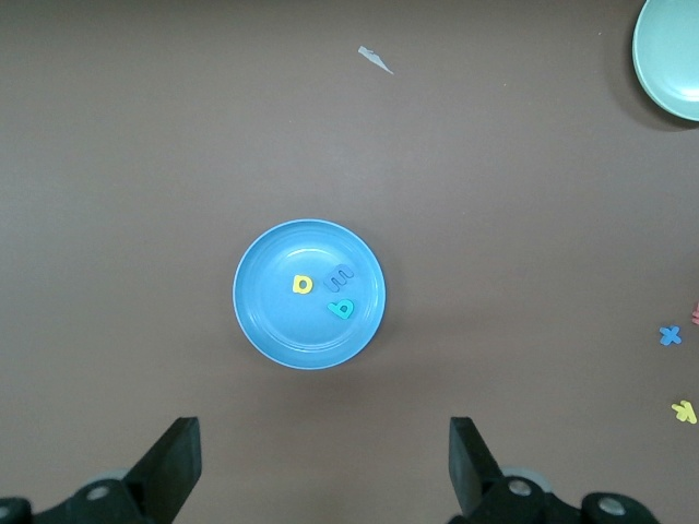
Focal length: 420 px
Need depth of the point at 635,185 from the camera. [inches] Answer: 22.2 in
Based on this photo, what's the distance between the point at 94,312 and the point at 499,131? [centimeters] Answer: 60.2 cm
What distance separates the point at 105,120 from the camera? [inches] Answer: 22.0 in
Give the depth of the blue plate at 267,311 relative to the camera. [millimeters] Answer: 569 mm
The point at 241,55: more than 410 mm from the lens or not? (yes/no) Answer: Yes
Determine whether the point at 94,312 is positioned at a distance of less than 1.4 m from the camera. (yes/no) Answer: Yes
